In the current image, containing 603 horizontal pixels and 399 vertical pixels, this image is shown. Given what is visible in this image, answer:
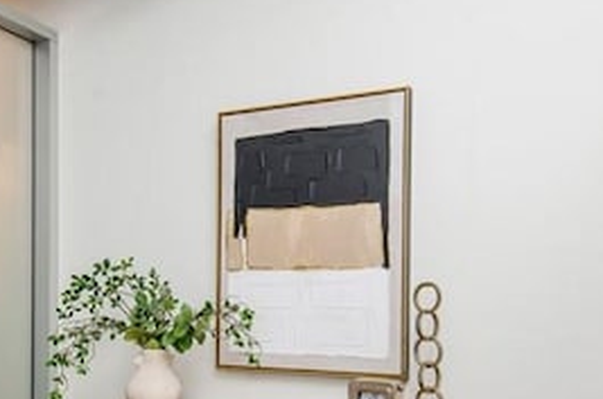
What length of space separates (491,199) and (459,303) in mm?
351

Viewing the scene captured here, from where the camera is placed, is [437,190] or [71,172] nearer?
[437,190]

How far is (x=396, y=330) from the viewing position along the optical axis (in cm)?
236

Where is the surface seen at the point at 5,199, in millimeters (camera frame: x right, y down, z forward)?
(-1237, 6, 2893)

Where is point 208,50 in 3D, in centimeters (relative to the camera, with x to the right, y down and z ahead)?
(-37, -57, 286)

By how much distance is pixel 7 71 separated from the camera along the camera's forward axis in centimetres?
299

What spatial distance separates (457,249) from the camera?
2.37 m

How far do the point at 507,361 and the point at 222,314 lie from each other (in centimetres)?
104

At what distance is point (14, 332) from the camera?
2865 millimetres

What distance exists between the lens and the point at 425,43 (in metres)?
2.51

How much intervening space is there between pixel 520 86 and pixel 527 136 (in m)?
0.16

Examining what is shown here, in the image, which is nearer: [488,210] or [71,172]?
[488,210]

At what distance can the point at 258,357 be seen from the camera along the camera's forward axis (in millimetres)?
2568

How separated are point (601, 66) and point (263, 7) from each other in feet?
3.99

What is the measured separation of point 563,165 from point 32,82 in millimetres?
2202

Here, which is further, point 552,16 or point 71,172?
point 71,172

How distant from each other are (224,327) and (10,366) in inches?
38.1

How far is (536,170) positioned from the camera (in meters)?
2.30

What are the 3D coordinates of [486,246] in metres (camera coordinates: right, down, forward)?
(0.60, 0.16, 2.33)

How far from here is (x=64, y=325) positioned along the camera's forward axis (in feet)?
9.68

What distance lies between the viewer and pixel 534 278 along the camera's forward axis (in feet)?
7.40
